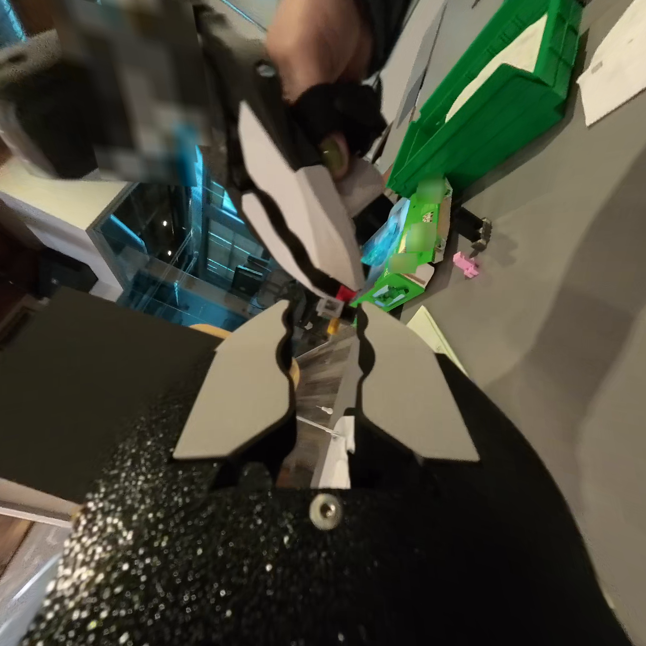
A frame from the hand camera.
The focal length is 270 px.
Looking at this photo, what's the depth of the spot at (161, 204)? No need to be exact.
4.64 metres
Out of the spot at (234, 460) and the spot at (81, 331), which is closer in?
the spot at (234, 460)
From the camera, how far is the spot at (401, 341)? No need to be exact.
0.10 metres
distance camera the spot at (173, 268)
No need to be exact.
3.79 metres
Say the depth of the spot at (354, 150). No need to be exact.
0.13 metres
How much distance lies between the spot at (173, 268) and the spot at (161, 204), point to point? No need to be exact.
1.68 metres
